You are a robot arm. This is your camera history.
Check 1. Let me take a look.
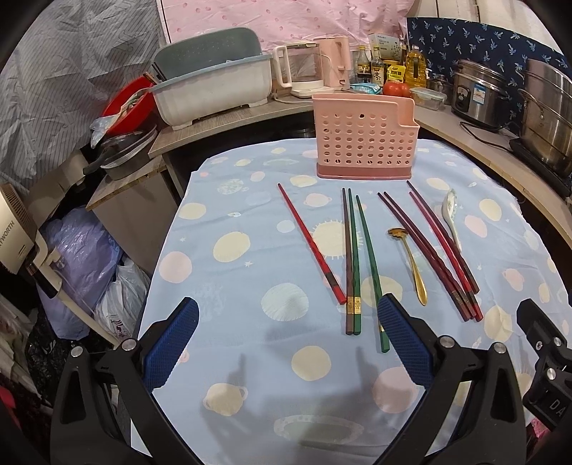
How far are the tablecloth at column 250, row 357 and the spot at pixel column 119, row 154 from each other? Going straight from the tablecloth at column 250, row 357 to the spot at pixel column 119, row 154 covers 0.74 meters.
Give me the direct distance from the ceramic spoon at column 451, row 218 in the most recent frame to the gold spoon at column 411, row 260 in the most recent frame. From the ceramic spoon at column 451, row 218 in the most recent frame to the gold spoon at column 411, row 260 in the most recent frame it is 0.13 meters.
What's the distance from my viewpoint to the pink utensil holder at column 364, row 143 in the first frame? The distance between the camera and the pink utensil holder at column 364, row 143 in the first frame comes out to 0.33 meters.
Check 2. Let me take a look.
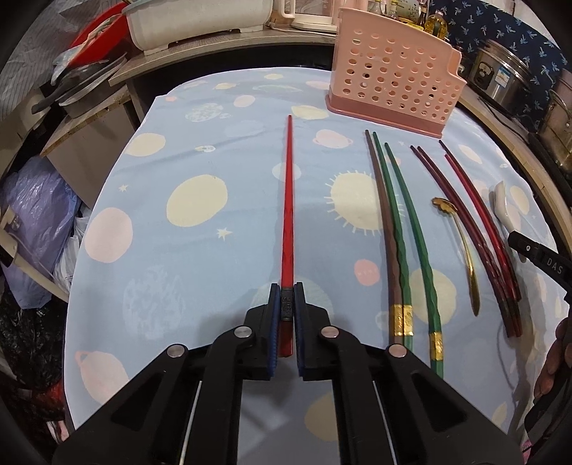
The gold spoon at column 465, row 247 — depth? In camera coordinates, the gold spoon at column 465, row 247 has a depth of 0.15 meters.
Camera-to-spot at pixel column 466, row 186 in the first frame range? Measured from the camera, the spot at pixel column 466, row 186 in the first frame is 0.32 meters away.
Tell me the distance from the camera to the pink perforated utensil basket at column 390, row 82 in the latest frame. The pink perforated utensil basket at column 390, row 82 in the latest frame is at a depth of 0.20 meters.
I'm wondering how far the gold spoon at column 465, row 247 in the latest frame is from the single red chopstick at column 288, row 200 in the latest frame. Taking depth into account, the single red chopstick at column 288, row 200 in the latest frame and the gold spoon at column 465, row 247 in the latest frame are 0.16 meters apart.
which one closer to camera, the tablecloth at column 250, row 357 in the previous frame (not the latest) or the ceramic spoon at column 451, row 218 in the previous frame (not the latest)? Of the ceramic spoon at column 451, row 218 in the previous frame (not the latest) and the tablecloth at column 250, row 357 in the previous frame (not the latest), the one nearer the lens is the tablecloth.
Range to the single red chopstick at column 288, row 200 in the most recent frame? The camera sees the single red chopstick at column 288, row 200 in the most recent frame at a depth of 0.16 meters.
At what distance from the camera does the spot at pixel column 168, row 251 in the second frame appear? Looking through the camera, the spot at pixel column 168, row 251 in the second frame is about 0.14 meters away.
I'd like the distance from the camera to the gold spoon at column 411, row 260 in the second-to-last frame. The distance from the camera to the gold spoon at column 411, row 260 in the second-to-last frame is 0.23 meters.
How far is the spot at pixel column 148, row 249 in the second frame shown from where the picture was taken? The depth of the spot at pixel column 148, row 249 in the second frame shown is 0.14 meters.
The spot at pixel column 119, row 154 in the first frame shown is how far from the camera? The z-distance from the camera to the spot at pixel column 119, row 154 in the first frame shown is 0.54 meters.
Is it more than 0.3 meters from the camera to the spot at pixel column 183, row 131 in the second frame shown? No.
